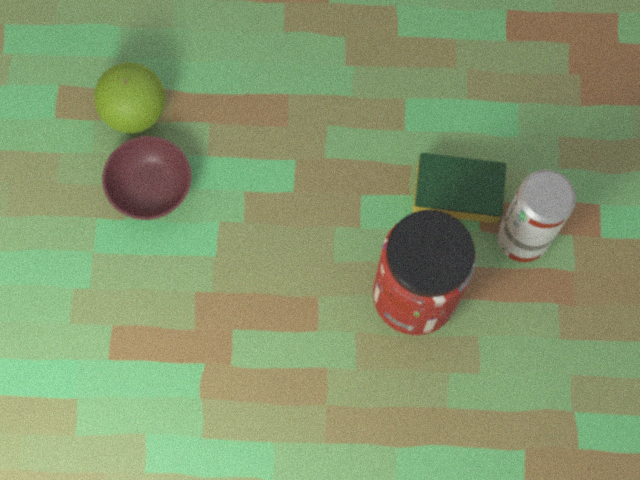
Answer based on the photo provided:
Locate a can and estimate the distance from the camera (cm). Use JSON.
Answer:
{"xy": [536, 215], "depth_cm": 111.3}

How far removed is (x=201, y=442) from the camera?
1177 millimetres

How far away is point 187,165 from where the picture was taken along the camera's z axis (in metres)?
1.232

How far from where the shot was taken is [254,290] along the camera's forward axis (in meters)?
1.224

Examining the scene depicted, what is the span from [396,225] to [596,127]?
12.48 inches

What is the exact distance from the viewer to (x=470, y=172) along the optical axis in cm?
123.7

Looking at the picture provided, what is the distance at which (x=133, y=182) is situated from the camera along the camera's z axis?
1.252m

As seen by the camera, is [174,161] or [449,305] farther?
[174,161]

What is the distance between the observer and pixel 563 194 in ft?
3.671

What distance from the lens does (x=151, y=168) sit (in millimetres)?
1257

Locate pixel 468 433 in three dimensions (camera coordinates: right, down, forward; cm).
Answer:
(14.5, 18.8, 118.5)

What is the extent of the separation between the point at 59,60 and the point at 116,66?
9.7 cm

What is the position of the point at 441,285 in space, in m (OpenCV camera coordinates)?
(0.107, 0.040, 1.070)

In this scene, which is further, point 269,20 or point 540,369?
point 269,20

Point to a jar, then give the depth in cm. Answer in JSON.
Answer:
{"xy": [423, 272], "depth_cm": 107.3}

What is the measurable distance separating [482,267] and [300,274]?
0.185 m

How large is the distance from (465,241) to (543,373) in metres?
0.201

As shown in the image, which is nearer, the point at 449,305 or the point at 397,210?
the point at 449,305

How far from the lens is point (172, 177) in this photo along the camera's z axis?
125.3 cm
